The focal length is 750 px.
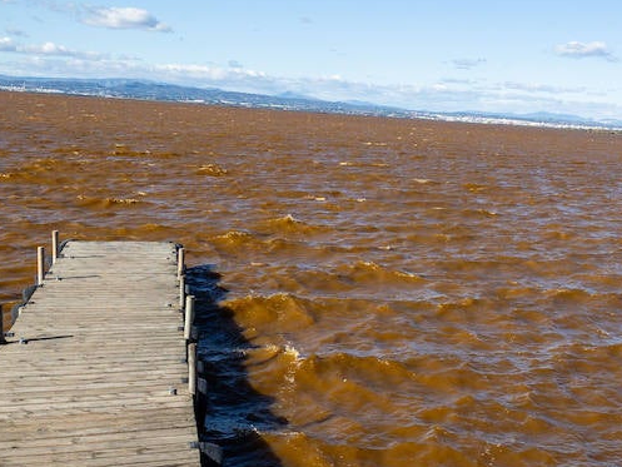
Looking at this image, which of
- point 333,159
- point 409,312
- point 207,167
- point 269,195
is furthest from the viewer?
point 333,159

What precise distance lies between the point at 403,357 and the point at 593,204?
101 feet

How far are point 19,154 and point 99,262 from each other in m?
35.2

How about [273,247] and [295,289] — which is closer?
[295,289]

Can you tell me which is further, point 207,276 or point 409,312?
point 207,276

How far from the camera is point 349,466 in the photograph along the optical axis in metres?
12.6

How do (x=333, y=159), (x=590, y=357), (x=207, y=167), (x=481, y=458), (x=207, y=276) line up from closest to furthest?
(x=481, y=458) → (x=590, y=357) → (x=207, y=276) → (x=207, y=167) → (x=333, y=159)

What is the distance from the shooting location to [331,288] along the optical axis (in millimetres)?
23128

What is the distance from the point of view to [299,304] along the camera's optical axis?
21163 mm

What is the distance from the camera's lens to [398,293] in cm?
2254

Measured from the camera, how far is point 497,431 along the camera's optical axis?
13457 mm

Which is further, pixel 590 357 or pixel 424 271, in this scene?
pixel 424 271

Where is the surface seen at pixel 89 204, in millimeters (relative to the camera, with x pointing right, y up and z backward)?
(-9051, 1196, -36381)

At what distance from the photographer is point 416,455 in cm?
1277

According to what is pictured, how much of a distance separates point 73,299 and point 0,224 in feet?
48.0

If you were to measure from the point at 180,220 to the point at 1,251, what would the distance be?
7.85 meters

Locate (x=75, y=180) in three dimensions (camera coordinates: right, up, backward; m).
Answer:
(-11.62, 2.69, -44.11)

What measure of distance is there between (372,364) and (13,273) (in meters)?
12.4

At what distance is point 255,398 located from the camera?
610 inches

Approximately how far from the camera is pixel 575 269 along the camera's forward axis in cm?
2620

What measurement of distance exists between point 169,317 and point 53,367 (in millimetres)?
3369

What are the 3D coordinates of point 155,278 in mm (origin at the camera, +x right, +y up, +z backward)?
(-3588, -1157, -20388)

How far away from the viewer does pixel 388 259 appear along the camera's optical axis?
2687cm
